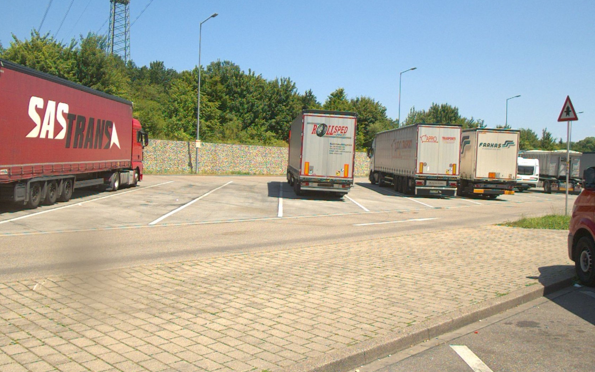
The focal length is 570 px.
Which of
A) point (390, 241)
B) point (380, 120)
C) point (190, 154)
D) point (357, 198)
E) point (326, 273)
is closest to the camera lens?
point (326, 273)

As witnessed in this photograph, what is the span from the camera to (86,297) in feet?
19.6

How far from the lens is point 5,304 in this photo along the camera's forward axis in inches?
224

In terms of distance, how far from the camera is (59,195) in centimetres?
1944

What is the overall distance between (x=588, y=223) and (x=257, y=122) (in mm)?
50072

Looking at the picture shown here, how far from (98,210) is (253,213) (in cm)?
499

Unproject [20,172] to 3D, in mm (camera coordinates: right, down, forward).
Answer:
(-7926, -374, 16283)

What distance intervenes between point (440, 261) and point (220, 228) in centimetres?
679

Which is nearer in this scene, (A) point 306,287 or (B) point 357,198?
(A) point 306,287

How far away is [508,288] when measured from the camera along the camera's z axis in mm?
7336

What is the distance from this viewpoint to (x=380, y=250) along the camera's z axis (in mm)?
10070

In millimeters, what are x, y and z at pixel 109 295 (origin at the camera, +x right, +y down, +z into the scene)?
(-1997, 1107, 6098)

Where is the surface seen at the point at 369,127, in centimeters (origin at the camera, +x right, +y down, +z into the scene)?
(876, -674, 6955)

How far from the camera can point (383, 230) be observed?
14.4 meters

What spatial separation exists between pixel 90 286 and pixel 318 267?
3167 millimetres

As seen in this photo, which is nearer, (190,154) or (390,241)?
(390,241)

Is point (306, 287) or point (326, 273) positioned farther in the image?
point (326, 273)

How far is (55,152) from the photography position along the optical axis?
1866 centimetres

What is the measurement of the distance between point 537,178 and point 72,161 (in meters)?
36.5

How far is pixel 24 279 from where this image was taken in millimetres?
7453

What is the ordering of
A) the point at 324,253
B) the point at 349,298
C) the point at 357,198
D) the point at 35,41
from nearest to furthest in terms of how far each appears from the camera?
the point at 349,298
the point at 324,253
the point at 357,198
the point at 35,41

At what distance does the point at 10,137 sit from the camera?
15688 millimetres

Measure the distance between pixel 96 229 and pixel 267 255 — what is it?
21.9ft
